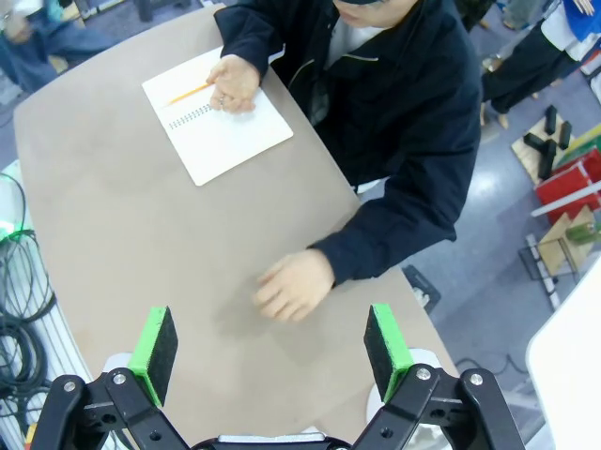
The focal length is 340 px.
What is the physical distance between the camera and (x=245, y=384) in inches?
21.02

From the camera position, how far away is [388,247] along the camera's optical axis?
1.758 feet

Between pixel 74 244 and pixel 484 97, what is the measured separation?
6.407 feet

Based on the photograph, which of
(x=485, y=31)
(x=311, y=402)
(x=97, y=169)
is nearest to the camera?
(x=311, y=402)

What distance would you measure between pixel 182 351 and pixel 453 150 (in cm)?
56.3

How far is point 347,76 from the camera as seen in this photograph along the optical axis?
592 millimetres

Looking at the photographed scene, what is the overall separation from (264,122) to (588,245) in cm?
172.0

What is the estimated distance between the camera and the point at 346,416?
21.28 inches

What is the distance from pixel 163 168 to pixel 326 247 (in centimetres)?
34.1

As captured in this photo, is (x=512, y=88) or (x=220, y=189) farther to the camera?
(x=512, y=88)

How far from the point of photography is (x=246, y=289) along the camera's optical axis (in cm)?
57.1

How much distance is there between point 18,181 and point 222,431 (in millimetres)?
788

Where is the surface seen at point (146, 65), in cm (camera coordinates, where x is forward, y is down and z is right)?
(64.5, -37.7, -34.4)

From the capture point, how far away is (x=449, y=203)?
0.543 metres

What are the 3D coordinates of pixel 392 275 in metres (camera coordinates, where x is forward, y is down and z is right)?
(0.608, 0.076, 0.167)

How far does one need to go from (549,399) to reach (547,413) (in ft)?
0.120

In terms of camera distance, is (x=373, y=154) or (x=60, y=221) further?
(x=373, y=154)

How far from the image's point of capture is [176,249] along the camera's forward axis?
0.570 metres

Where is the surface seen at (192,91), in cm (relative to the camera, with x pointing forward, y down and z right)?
(63.9, -29.4, -22.5)

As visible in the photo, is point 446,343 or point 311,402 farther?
point 446,343

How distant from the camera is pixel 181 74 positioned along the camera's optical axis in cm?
64.5

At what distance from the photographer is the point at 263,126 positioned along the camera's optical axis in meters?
0.639

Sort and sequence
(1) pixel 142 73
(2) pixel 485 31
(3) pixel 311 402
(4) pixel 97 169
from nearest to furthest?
(3) pixel 311 402 → (4) pixel 97 169 → (1) pixel 142 73 → (2) pixel 485 31
